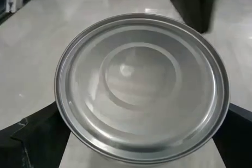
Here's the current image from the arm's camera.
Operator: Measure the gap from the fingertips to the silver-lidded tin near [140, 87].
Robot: About 2.2 cm.
